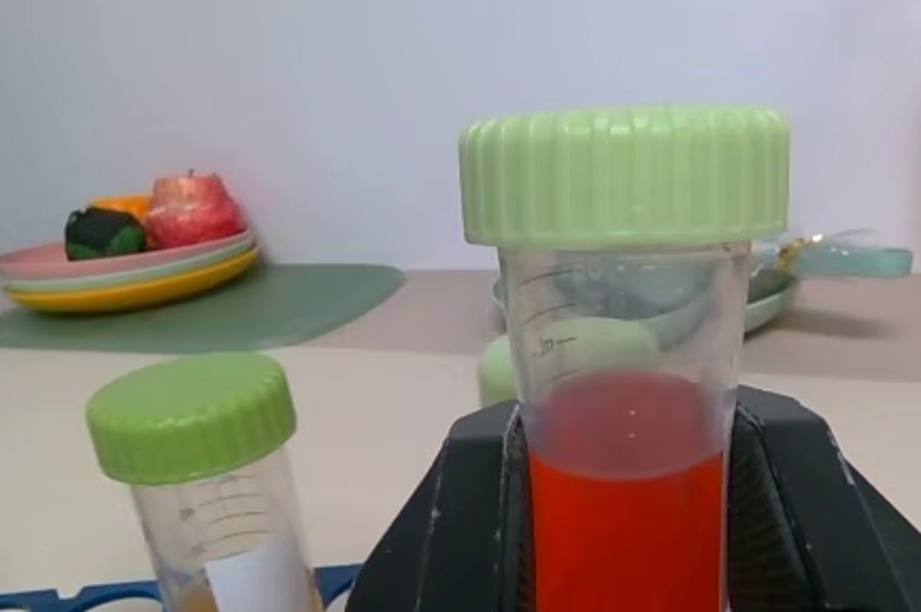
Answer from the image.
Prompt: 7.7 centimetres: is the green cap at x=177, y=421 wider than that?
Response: no

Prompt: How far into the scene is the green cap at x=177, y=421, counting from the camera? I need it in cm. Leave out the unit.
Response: 13.8

